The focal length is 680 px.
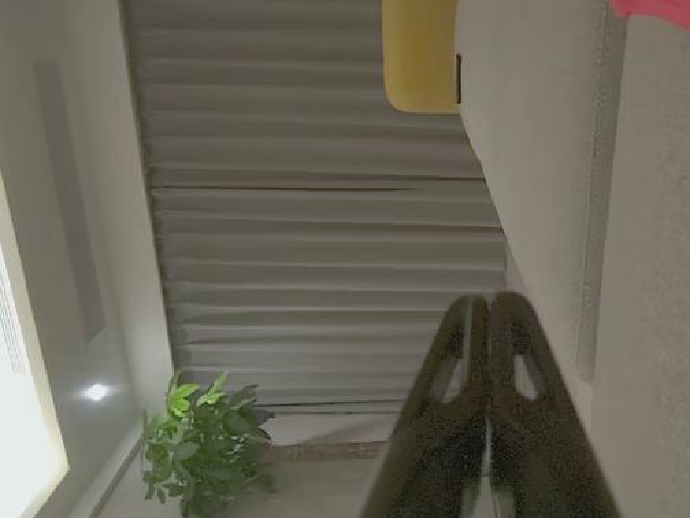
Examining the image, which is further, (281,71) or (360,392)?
(360,392)

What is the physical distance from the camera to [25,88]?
3.566m

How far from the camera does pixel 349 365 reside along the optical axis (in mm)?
4404

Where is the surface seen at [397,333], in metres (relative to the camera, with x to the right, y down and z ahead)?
(0.338, 0.475, 4.308)

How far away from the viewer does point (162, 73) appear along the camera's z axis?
3.977 metres

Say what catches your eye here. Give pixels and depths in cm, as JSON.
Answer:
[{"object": "potted plant", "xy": [203, 455], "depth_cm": 363.6}]

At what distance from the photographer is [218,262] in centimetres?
427.8

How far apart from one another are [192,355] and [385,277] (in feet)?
4.297

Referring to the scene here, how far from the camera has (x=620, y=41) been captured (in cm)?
57.0

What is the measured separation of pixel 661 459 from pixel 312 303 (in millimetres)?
4029

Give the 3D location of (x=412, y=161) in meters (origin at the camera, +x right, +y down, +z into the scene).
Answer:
(0.398, -0.573, 3.952)

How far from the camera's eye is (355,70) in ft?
12.572

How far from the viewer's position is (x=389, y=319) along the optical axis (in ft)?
14.048

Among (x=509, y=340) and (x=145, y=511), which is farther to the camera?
(x=145, y=511)

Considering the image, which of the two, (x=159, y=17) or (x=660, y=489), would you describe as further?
(x=159, y=17)

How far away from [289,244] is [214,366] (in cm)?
95.0

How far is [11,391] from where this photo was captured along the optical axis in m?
3.421

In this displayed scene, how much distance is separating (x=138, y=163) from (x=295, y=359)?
1474 mm
